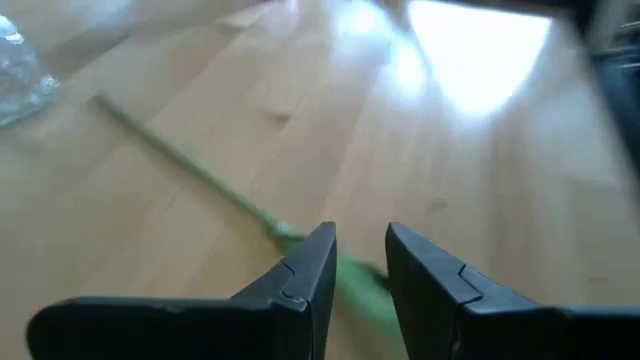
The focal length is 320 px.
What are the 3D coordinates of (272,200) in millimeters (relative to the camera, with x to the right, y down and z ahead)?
(-30, 10, 191)

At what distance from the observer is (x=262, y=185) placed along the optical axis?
7.77 inches

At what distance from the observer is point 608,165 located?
0.223 meters

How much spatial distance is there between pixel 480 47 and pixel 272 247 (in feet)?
0.961

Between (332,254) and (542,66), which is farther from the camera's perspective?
(542,66)

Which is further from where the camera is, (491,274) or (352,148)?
(352,148)

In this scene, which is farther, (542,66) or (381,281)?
(542,66)

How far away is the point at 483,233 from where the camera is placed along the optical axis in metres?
0.183

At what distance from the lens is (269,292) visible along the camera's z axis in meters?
0.063

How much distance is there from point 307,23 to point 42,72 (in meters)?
0.232

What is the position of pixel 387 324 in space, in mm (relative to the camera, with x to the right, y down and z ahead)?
(30, 65, 149)

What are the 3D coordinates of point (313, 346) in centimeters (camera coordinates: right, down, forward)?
(-0.2, 3.6, 7.1)

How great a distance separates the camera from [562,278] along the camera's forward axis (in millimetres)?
168

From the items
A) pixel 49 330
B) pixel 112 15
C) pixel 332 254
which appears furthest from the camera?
pixel 112 15

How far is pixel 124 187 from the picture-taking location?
191 millimetres

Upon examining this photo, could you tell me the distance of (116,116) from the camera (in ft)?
0.758

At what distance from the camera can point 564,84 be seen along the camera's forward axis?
11.29 inches

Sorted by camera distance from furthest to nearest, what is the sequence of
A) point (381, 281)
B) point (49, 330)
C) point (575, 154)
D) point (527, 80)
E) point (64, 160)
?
point (527, 80)
point (575, 154)
point (64, 160)
point (381, 281)
point (49, 330)

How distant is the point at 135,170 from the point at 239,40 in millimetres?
171

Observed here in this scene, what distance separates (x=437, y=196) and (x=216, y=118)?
0.530 ft

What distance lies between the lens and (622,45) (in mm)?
325

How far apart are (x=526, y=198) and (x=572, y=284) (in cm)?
5.5

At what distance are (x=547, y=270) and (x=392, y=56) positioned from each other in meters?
0.218
